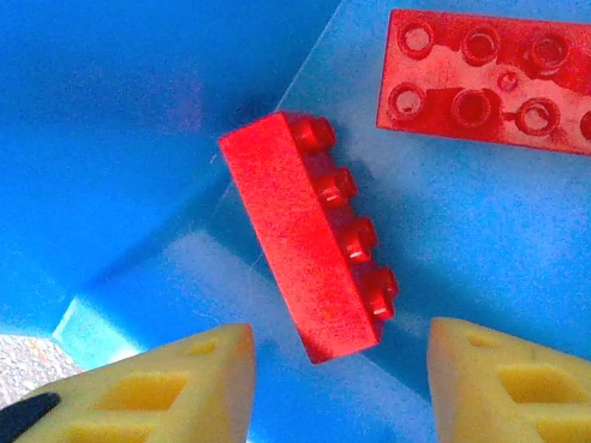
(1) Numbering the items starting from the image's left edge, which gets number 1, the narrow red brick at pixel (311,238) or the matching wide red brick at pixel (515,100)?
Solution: the narrow red brick
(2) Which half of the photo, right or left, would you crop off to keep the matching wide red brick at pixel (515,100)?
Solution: left
